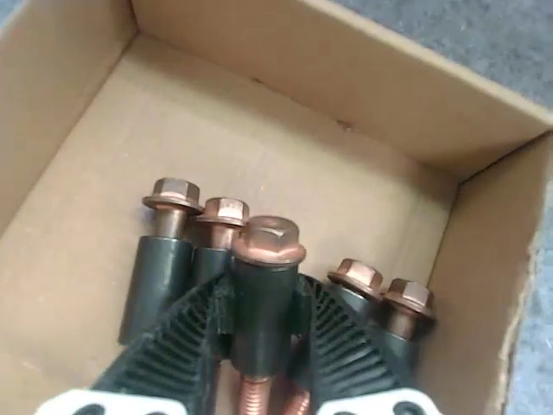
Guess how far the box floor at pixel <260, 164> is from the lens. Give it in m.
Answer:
0.154 m
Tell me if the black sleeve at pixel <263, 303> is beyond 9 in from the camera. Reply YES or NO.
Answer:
NO
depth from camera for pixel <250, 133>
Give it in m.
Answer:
0.156 m
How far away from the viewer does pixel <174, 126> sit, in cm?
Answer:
15.2 cm
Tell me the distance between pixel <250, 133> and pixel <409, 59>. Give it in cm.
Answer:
6.6 cm
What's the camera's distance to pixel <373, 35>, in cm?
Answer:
11.6 cm
